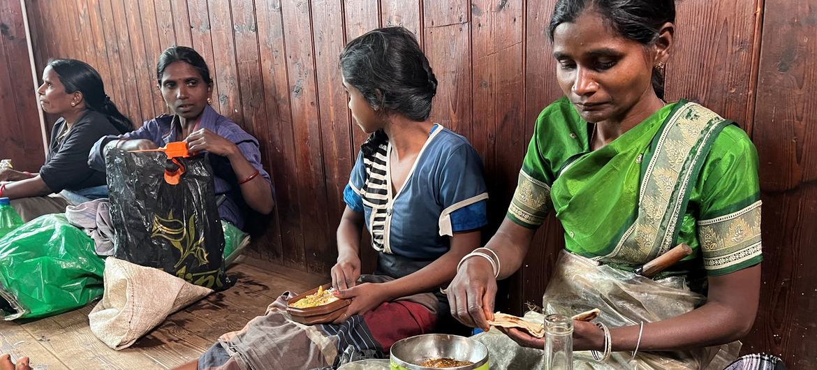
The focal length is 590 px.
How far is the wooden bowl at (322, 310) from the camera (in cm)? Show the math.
Opposite edges: (292, 320), (348, 298)
Real size ≈ 16.1 cm
Size in the image = √((348 - 292)² + (320 - 298)²) = 60 px
Depth = focal length × real size / size in the image = 590 × 16.1 / 60 = 158.3 cm
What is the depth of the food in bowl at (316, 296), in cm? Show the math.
Opposite edges: (287, 305), (333, 290)
Real size ≈ 13.7 cm
Size in the image = √((333 - 287)² + (305 - 290)²) = 48 px
Depth = focal length × real size / size in the image = 590 × 13.7 / 48 = 168.4 cm
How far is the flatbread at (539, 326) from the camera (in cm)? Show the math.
Opposite edges: (488, 323), (595, 318)
Real size ≈ 20.7 cm
Size in the image = √((595 - 488)² + (323 - 318)²) = 107 px
Depth = focal length × real size / size in the image = 590 × 20.7 / 107 = 114.1 cm
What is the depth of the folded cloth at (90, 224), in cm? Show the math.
Opposite edges: (100, 198), (100, 255)
Real size ≈ 25.0 cm
Size in the image = 255 - 198 = 57 px
Depth = focal length × real size / size in the image = 590 × 25.0 / 57 = 258.8 cm
